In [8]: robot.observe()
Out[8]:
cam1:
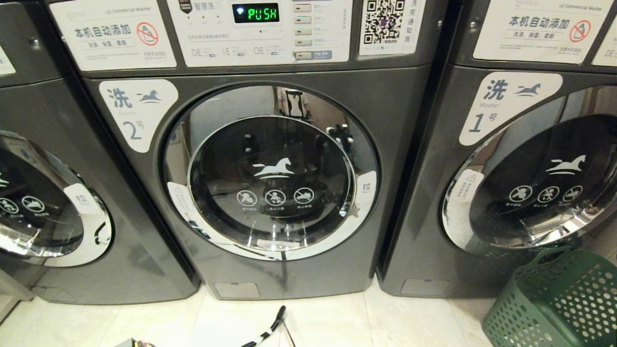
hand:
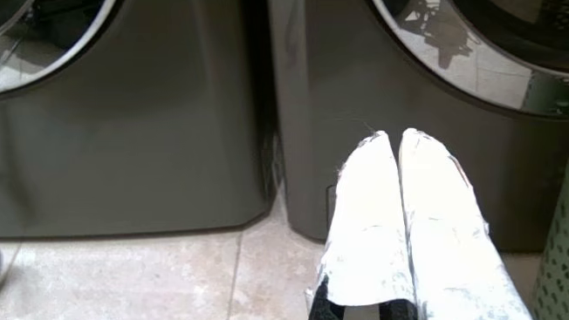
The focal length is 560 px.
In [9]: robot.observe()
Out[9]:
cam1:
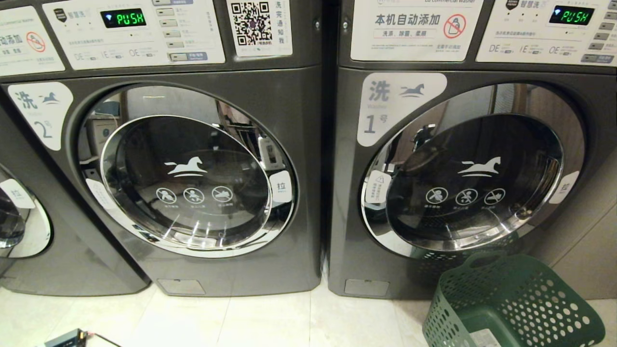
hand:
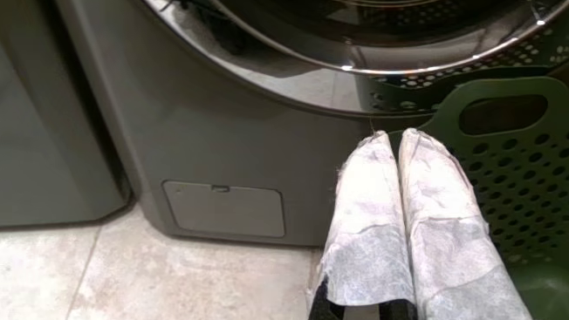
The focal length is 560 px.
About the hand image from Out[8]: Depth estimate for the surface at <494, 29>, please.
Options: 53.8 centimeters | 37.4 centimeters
53.8 centimeters
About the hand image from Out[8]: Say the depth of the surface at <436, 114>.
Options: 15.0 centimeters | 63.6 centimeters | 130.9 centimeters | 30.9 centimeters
63.6 centimeters
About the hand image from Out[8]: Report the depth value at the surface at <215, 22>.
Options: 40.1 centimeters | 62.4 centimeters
62.4 centimeters
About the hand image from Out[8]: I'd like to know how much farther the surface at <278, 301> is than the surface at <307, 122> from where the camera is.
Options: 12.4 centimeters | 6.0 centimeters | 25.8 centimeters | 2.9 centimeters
12.4 centimeters
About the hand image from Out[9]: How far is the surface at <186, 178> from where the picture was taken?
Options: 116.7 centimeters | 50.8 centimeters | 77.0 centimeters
77.0 centimeters
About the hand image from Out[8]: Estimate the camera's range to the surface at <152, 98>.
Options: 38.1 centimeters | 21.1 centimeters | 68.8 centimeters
68.8 centimeters
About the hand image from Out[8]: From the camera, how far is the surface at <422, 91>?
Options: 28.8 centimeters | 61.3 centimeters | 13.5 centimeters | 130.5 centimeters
61.3 centimeters
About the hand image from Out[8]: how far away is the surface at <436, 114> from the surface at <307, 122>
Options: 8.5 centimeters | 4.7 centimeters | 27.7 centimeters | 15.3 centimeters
15.3 centimeters
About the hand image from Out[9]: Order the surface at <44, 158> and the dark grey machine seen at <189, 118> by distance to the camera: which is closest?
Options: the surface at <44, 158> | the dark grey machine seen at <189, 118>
the dark grey machine seen at <189, 118>
